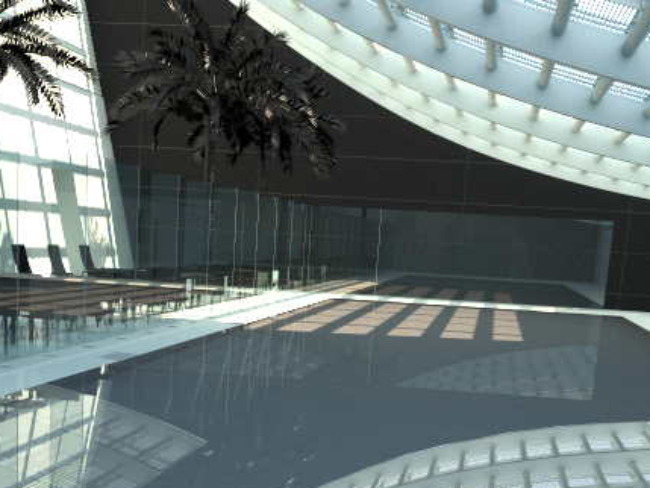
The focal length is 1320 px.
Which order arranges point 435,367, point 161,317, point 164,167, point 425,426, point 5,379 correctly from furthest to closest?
1. point 164,167
2. point 161,317
3. point 435,367
4. point 5,379
5. point 425,426

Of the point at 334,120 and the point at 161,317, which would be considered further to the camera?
the point at 334,120

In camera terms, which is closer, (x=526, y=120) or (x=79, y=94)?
(x=526, y=120)

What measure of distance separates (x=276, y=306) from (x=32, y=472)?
24.6 meters

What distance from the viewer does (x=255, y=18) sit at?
4438 centimetres

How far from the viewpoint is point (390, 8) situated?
2380cm

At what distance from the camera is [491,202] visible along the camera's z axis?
43955mm

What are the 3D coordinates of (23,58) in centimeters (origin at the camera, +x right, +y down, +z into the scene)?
(-554, -329, 2585)

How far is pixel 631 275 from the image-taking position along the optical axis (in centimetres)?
4341

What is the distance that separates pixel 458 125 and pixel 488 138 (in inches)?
34.7

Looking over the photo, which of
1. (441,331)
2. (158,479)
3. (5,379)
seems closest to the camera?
(158,479)

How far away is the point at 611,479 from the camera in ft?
34.7

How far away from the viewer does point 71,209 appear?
18.9 m

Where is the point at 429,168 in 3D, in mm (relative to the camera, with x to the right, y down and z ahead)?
(3273, -2224, 44229)

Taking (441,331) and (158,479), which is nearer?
(158,479)

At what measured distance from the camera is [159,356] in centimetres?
1877

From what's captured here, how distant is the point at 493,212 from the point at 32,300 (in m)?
28.2

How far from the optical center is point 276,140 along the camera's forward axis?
131ft

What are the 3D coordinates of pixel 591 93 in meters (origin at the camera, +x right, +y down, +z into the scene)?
(4.66, -2.50, 25.14)

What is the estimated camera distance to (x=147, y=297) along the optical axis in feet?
76.2

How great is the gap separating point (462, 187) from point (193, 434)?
3307cm

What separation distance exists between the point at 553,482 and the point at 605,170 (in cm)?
2761

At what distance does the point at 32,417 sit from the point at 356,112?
109 ft
